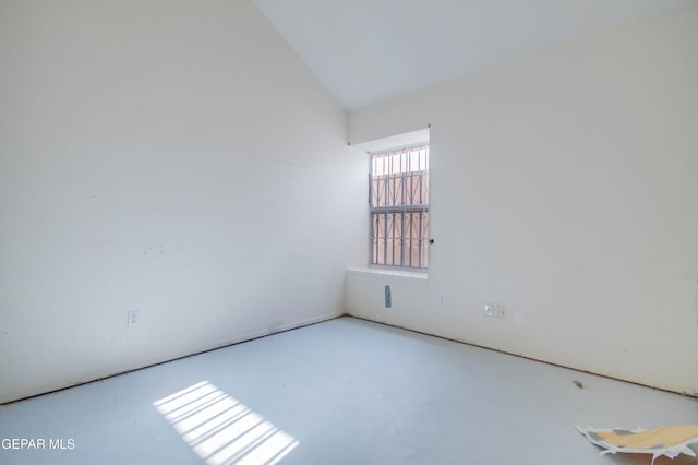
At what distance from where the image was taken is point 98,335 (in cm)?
234

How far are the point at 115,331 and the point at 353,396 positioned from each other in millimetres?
1757

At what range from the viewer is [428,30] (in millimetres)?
2865

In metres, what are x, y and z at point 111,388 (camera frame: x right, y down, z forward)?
(-1.56, 1.02, 2.22)

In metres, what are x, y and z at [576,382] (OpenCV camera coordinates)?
(1.60, 1.06, 2.38)

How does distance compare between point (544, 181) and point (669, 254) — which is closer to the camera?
point (669, 254)

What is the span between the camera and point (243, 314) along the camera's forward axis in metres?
3.20

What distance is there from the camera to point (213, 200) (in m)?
2.96

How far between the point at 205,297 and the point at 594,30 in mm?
3720

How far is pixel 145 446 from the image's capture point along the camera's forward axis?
1616 millimetres

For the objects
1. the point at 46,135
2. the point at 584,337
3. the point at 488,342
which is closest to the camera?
the point at 46,135

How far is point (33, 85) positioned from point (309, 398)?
2.59 metres

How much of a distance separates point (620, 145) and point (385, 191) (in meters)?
2.40

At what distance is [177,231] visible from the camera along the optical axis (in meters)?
2.73

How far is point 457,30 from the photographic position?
110 inches

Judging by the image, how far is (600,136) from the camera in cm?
252

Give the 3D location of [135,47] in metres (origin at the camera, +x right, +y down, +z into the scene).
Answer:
(-1.57, -1.36, 2.48)

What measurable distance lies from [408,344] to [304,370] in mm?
1077

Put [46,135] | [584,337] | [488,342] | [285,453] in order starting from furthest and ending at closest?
[488,342] → [584,337] → [46,135] → [285,453]

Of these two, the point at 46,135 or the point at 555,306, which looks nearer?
the point at 46,135

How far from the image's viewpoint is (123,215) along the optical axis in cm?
245

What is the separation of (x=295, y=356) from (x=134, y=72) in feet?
8.22
